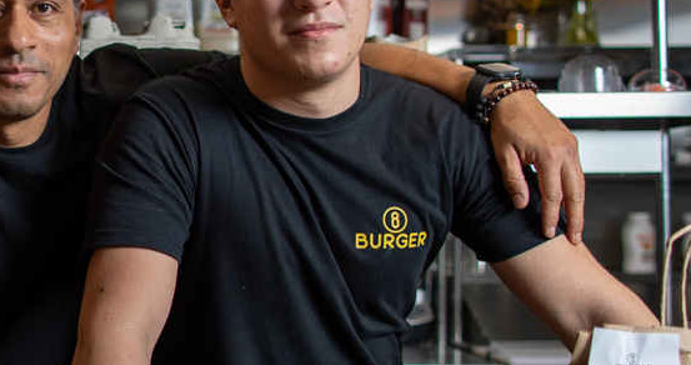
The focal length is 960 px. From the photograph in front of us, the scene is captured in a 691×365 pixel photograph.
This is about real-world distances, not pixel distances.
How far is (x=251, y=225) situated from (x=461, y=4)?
129 inches

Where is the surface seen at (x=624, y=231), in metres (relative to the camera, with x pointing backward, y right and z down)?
(-4.25, 1.15, 0.21)

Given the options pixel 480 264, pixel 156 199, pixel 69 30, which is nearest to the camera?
pixel 156 199

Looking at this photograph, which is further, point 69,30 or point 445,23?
point 445,23

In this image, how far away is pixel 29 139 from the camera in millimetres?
1419

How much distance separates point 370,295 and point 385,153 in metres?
0.20

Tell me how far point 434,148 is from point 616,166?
2.81 m

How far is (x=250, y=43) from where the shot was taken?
1.32 metres

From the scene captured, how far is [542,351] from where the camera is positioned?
3.02m

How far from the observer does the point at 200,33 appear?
2.49 meters

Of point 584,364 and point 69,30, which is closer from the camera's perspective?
point 584,364

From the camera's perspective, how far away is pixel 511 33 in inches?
157

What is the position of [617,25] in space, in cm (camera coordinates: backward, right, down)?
(-462, 120, -70)

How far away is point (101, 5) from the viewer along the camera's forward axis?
2.87 meters

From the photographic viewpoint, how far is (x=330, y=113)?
53.5 inches

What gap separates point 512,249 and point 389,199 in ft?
0.60

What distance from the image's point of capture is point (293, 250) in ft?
4.30

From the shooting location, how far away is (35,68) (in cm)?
133

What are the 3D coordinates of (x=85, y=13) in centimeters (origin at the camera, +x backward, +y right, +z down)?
(-264, -72, -48)

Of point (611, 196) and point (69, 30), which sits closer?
point (69, 30)

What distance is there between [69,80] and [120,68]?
0.11 meters

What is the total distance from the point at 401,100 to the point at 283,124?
20cm

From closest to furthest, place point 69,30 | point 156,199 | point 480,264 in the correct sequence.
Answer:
point 156,199 → point 69,30 → point 480,264
